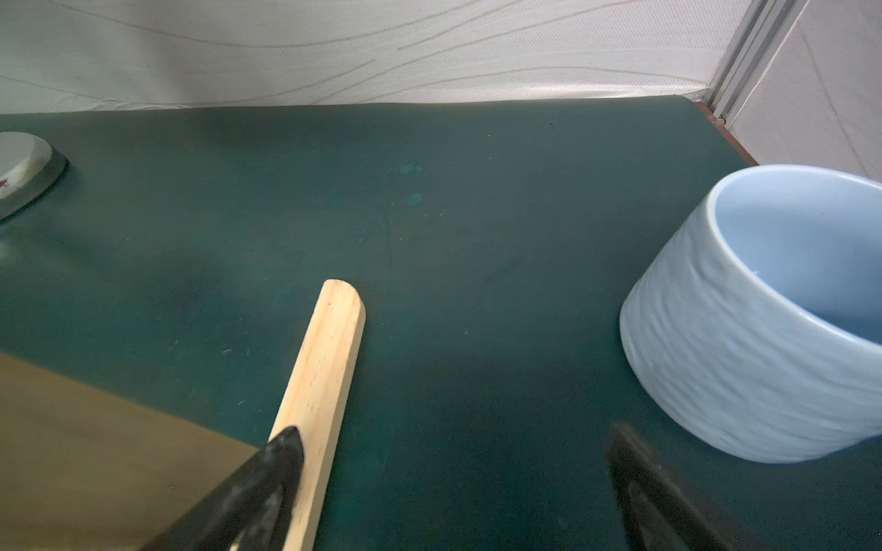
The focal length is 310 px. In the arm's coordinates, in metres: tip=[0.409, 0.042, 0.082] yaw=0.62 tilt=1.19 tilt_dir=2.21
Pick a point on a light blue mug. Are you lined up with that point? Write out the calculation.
Light blue mug: pixel (763, 310)
Spot straight below the gripper: (457, 488)
Error right in the image ≈ 0.110 m
Error up in the image ≈ 0.038 m
Image right, in the arm's axes = (cos(yaw), sin(yaw)) = (cos(0.62), sin(0.62)) = (0.814, 0.581)
Image up, in the arm's axes = (-sin(yaw), cos(yaw)) = (-0.581, 0.814)
Move = error right × image right + error up × image up = 0.110 × (0.814, 0.581) + 0.038 × (-0.581, 0.814) = (0.067, 0.095) m
Target = tip + move = (0.409, 0.042) + (0.067, 0.095) = (0.476, 0.137) m
Distance to move = √(0.067² + 0.095²) = 0.116 m
Lined up (within 0.02 m)? 0.116 ≥ 0.02, so no
